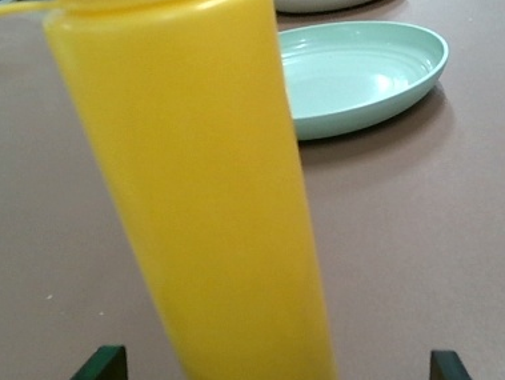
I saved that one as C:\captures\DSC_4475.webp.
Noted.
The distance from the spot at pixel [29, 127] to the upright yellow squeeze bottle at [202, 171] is 39.9 cm.
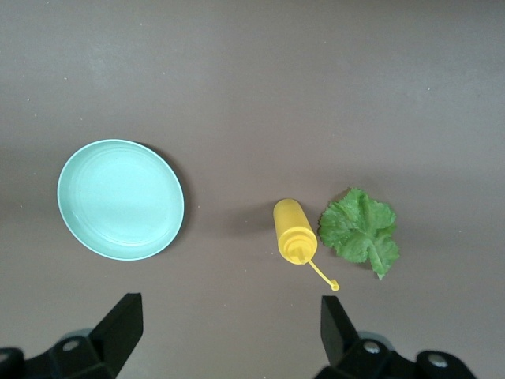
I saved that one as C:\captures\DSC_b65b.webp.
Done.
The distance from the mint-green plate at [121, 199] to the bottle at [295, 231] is 29.5 cm.
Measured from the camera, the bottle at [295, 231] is 36.8 cm away.
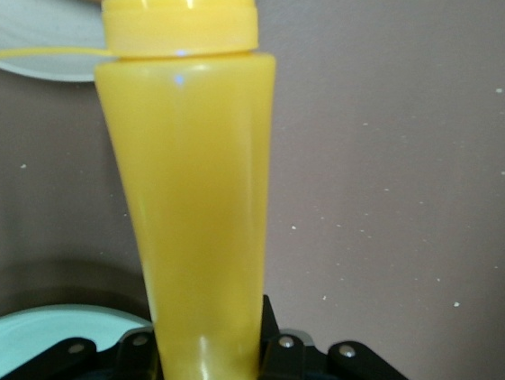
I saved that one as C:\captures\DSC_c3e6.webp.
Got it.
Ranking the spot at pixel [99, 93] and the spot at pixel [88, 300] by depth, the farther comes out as the spot at pixel [88, 300].
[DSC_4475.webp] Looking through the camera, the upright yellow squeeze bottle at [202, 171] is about 10.1 cm away.
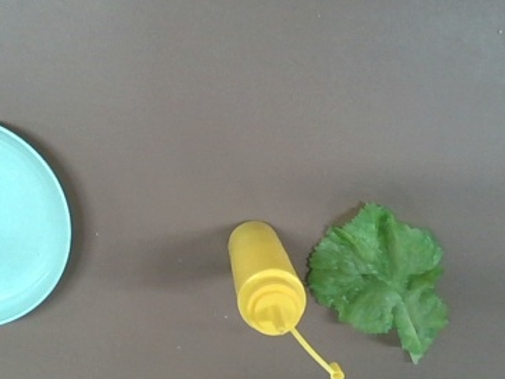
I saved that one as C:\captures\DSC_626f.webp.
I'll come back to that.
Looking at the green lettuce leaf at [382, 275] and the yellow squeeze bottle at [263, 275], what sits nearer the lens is the yellow squeeze bottle.
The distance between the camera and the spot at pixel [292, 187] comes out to 49.9 cm.
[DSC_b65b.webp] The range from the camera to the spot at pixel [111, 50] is 44.1 cm.
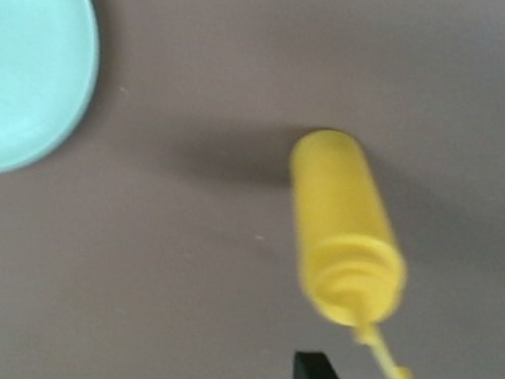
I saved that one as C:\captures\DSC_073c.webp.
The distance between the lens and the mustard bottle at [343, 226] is 32.6 cm.
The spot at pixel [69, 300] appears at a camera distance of 50.2 cm.
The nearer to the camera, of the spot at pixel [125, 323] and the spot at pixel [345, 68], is the spot at pixel [345, 68].
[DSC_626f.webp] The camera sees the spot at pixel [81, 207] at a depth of 48.2 cm.
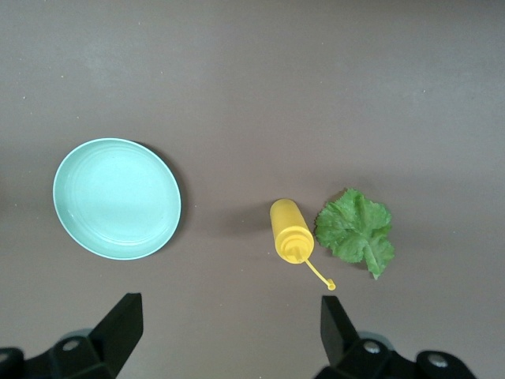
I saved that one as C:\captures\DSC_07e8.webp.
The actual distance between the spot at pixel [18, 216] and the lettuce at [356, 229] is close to 56.3 cm.
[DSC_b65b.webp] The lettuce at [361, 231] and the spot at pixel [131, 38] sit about 45.9 cm from each other.
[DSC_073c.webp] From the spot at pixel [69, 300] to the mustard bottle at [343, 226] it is 27.1 cm.
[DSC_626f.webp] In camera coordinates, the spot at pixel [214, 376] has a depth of 53.4 cm.
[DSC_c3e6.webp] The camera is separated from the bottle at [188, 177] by 7.4 cm.
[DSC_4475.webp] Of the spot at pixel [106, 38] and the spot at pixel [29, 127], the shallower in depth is the spot at pixel [106, 38].
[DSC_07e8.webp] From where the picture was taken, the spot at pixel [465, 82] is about 45.6 cm away.
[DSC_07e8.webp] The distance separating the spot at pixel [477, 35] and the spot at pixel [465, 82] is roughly 6.5 cm.
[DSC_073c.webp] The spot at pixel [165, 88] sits 41.3 cm from the camera.
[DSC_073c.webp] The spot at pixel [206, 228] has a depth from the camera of 46.7 cm.
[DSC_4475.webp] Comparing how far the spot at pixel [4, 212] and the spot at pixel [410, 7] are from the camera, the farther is the spot at pixel [410, 7].
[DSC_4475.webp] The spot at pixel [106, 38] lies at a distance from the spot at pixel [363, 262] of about 16.3 cm.
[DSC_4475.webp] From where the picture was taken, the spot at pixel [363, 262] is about 22.2 cm away.
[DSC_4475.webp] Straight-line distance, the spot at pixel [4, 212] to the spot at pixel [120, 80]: 27.8 cm.
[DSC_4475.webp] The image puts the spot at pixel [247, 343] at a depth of 12.7 cm.
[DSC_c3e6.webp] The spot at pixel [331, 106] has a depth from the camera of 23.0 cm.
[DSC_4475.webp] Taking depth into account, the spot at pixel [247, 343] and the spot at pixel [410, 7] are 51.5 cm apart.
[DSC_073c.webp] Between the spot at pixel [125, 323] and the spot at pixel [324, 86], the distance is 25.3 cm.
